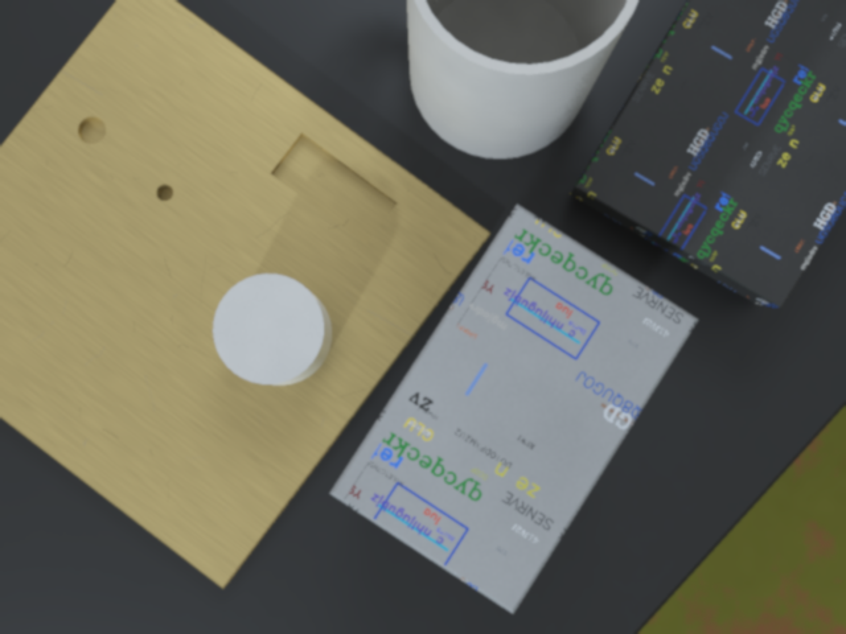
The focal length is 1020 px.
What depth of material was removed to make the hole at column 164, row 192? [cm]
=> 0.7
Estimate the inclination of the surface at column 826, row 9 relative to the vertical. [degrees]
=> 82
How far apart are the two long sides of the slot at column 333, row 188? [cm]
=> 2.0
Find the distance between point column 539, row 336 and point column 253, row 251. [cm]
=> 17.9
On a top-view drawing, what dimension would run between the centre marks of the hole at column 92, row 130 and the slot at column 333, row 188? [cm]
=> 9.8
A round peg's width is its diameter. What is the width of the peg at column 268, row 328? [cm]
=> 3.9
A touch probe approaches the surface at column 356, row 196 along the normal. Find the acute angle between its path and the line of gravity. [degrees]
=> 0
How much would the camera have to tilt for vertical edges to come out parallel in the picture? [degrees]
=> 86
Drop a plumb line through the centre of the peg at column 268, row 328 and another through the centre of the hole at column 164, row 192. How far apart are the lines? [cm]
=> 7.2
